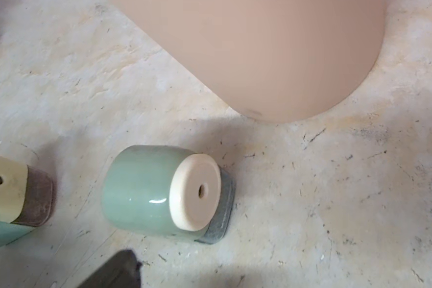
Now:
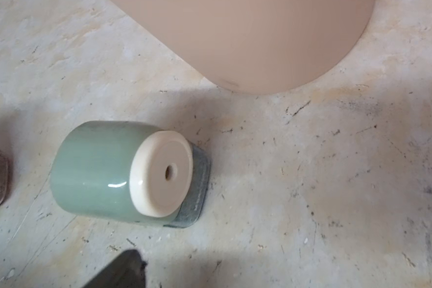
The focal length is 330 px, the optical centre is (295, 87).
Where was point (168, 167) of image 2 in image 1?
[201, 186]
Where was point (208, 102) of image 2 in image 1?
[233, 129]
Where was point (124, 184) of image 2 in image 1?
[164, 201]
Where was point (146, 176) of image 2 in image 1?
[183, 193]
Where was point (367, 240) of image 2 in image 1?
[378, 257]
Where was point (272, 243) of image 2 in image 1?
[291, 259]
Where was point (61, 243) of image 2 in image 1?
[99, 258]
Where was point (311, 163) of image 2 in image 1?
[327, 185]
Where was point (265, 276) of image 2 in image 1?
out of view
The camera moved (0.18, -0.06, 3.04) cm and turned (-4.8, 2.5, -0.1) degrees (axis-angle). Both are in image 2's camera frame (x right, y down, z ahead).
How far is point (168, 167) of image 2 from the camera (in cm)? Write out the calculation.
Match in image 1: (201, 186)
Lens distortion: small, but non-square pixels can throw off triangulation
Depth by eye ≈ 21.0 cm
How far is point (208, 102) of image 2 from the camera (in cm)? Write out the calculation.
Match in image 1: (233, 129)
Lens distortion: small
Corrected for the turn = (233, 129) rotated by (4.8, -2.5, 0.1) degrees = (218, 101)
Parallax in x = 218 − 208 = 10 px
Pixels from centre = 218 − 295 = -77 px
Depth = (focal length × move right − pixels from centre × move ahead) / parallax = (330 × 0.18 − (-77) × 3.04) / 10 = (59.4 − (-234.08)) / 10 = 293.48 / 10 = 29.3 cm
